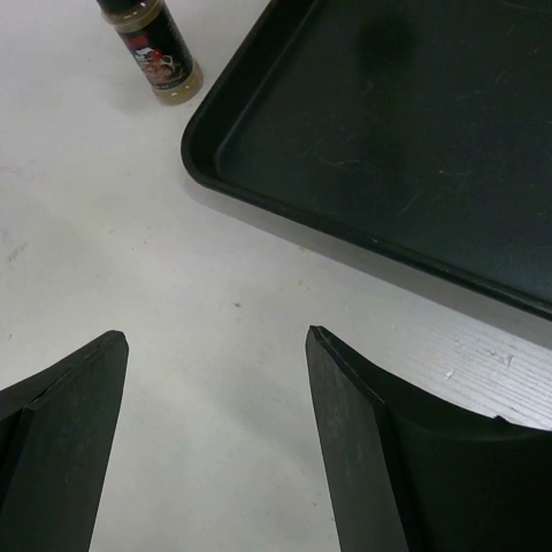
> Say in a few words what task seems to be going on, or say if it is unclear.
Unclear; the open gripper is holding nothing
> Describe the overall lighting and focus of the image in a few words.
Dim, even lighting; slightly soft focus
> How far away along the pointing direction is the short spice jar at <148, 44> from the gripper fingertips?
22.5 centimetres
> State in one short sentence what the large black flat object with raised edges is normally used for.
It is normally used for holding or carrying items.
